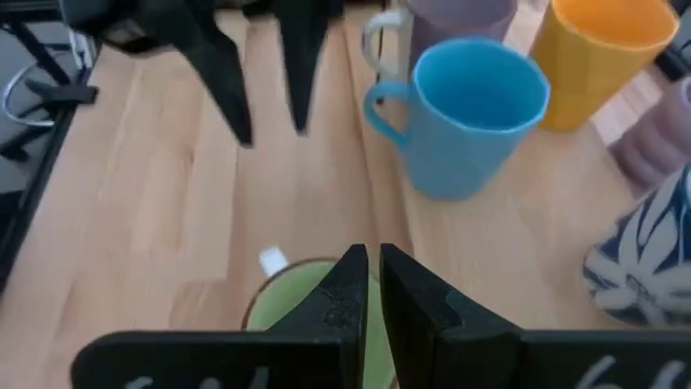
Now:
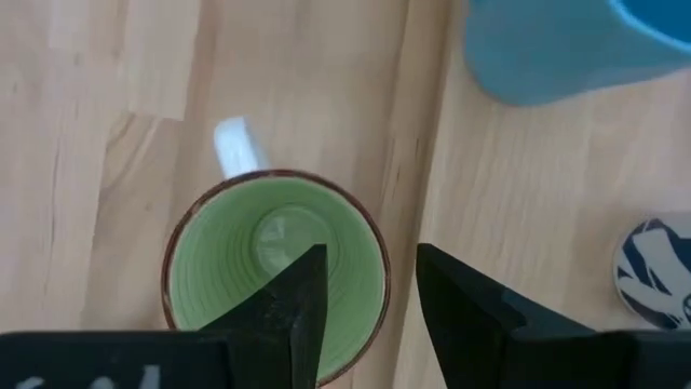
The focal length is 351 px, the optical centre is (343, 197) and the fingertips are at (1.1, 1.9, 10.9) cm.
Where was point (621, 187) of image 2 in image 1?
[558, 236]
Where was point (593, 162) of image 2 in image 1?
[528, 224]
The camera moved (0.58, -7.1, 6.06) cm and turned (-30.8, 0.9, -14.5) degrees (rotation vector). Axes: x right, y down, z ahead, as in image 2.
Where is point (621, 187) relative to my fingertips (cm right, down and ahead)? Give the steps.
Match in image 1: (558, 236)
Lens distortion: small
With the camera's turn undone = (558, 236) rotated by (30.8, -0.9, 14.5) degrees = (568, 98)
Parallax in y = 98 − 187 = -89 px
Pixels from centre = 98 − 197 = -99 px
Depth = (focal length × move down − pixels from centre × move ahead) / parallax = (351 × (-7.1) − (-99) × 6.06) / (-89) = (-2492.1 − (-599.94)) / (-89) = -1892.16 / (-89) = 21.3 cm
Right of the camera ≈ 17.1 cm
Down from the camera ≈ -0.6 cm
Offset = (right, down, depth) − fingertips = (17.1, -0.6, 21.3) − (1.1, 1.9, 10.9) = (16.0, -2.5, 10.4) cm
Would closing now pinch that exact spot? no
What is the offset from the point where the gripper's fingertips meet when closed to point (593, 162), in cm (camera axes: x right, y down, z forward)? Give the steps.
Match in image 1: (528, 224)
Lens distortion: small
With the camera's turn undone = (528, 224) rotated by (30.8, -0.9, 14.5) degrees = (546, 77)
Parallax in y = 77 − 162 = -85 px
Pixels from centre = 77 − 197 = -120 px
Depth = (focal length × move down − pixels from centre × move ahead) / parallax = (351 × (-7.1) − (-120) × 6.06) / (-85) = (-2492.1 − (-727.2)) / (-85) = -1764.9 / (-85) = 20.8 cm
Right of the camera ≈ 15.0 cm
Down from the camera ≈ -2.1 cm
Offset = (right, down, depth) − fingertips = (15.0, -2.1, 20.8) − (1.1, 1.9, 10.9) = (13.9, -4.0, 9.9) cm
Would closing now pinch that exact spot? no
